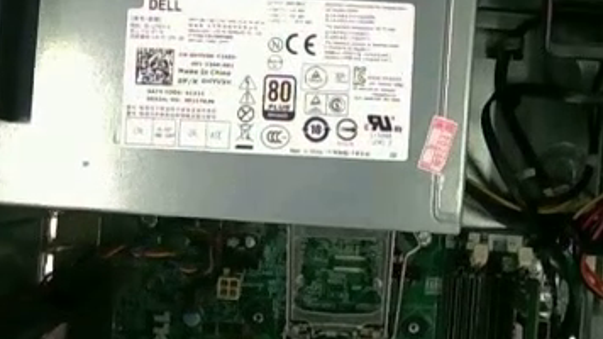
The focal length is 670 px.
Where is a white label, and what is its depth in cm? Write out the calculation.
Location: (219, 80)
Opposite edges: (126, 68), (410, 82)
Span in the image = sqrt((410 - 126)^2 + (82 - 68)^2) = 284 px
Physical span: about 7.7 cm
Distance from the camera = focal length * physical span / span in the image = 670 * 7.7 / 284 = 18.2 cm
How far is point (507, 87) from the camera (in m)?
0.33
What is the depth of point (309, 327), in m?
0.32
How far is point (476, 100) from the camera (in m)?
0.33
